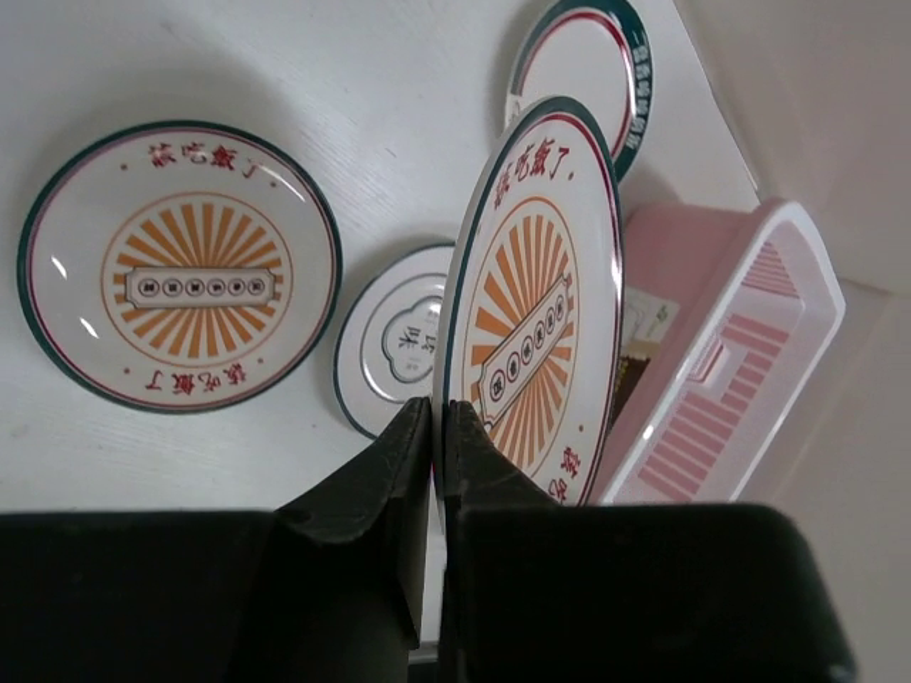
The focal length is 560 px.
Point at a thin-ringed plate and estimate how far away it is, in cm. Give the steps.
Position in the image: (181, 249)
Endpoints: (179, 121), (179, 411)
Size in pixels = 411 - 121 = 290 px
Actual size ≈ 17.5 cm
Depth = focal length * actual size / size in pixels = 560 * 17.5 / 290 = 33.8 cm
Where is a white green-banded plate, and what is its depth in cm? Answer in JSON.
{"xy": [587, 50], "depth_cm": 45.3}
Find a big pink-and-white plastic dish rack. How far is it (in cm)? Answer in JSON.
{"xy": [693, 441], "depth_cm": 72.1}
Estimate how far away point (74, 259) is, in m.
0.298
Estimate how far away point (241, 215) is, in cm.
34.2
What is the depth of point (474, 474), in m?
0.091
